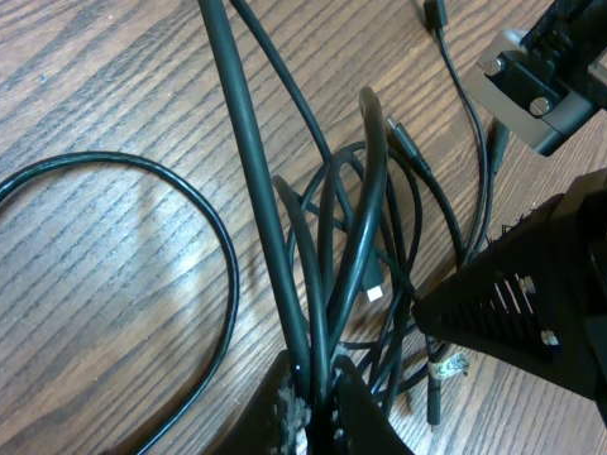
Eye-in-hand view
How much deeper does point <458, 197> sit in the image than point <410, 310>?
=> The gap is 4.5 centimetres.
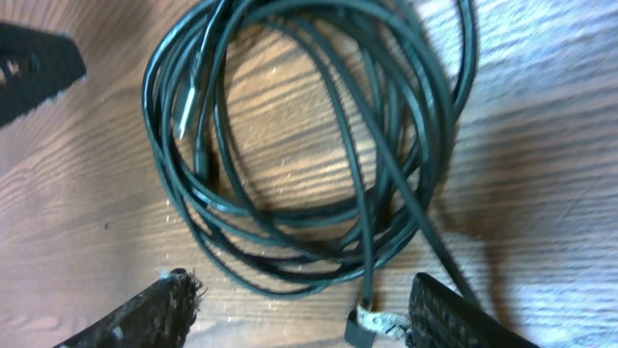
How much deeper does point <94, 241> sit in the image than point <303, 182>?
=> The gap is 11.4 centimetres.
